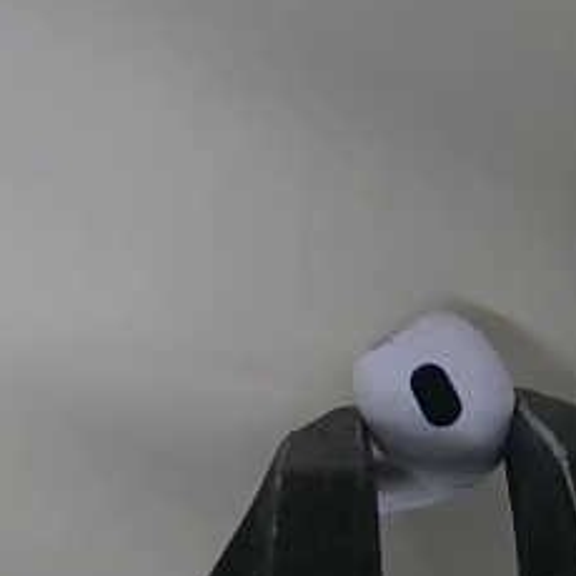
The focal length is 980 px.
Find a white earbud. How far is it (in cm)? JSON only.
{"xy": [434, 391], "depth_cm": 9.8}
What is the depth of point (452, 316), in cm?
10.3
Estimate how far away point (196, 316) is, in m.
0.10
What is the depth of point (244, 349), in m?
0.10
